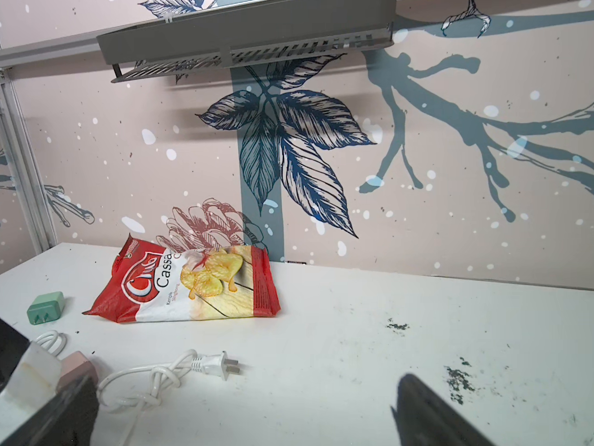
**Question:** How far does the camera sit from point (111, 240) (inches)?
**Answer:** Point (111, 240) sits 27.2 inches from the camera.

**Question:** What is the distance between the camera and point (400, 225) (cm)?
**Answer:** The distance between the lens and point (400, 225) is 58.4 centimeters.

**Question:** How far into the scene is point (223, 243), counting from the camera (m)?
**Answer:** Measured from the camera, point (223, 243) is 0.649 meters away.

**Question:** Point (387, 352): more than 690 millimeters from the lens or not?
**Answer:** No.

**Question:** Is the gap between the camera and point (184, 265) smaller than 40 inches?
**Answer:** Yes.

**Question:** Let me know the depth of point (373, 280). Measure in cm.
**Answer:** The camera sees point (373, 280) at a depth of 55.1 centimeters.

